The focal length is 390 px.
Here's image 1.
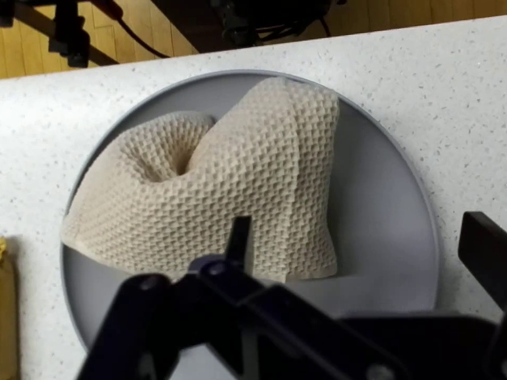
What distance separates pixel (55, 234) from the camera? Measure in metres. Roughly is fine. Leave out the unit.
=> 0.31
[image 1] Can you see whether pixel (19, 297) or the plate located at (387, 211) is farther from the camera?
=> pixel (19, 297)
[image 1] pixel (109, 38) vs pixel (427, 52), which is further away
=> pixel (109, 38)
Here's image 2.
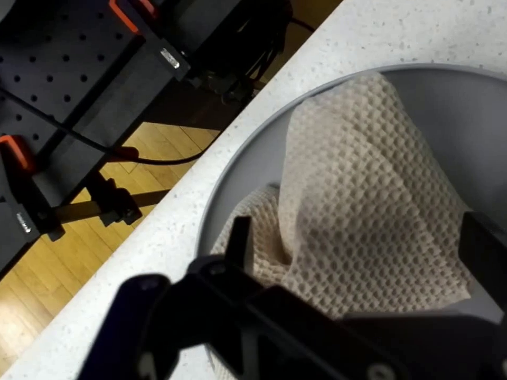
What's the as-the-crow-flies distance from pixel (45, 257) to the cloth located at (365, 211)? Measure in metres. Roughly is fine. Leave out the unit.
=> 1.40
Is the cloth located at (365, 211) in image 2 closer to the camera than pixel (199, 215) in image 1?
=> Yep.
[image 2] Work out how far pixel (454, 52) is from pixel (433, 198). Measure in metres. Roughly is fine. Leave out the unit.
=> 0.10
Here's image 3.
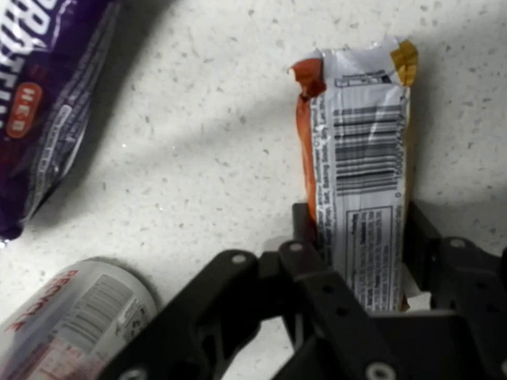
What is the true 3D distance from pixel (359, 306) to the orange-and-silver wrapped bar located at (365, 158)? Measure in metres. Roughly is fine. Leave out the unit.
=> 0.06
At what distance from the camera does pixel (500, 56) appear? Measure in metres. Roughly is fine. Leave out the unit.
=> 0.14
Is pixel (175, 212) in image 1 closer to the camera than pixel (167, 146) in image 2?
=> Yep.
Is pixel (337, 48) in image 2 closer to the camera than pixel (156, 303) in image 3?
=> Nope.
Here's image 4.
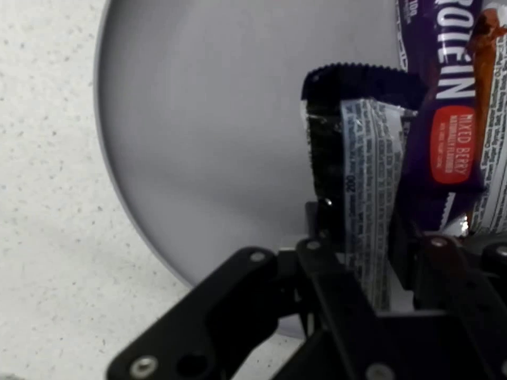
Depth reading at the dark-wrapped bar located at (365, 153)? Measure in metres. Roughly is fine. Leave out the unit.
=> 0.14
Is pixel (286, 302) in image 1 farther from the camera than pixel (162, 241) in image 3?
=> Nope.
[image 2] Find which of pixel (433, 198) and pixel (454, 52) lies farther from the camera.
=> pixel (454, 52)
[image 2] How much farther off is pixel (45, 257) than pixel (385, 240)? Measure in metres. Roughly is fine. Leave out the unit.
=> 1.16
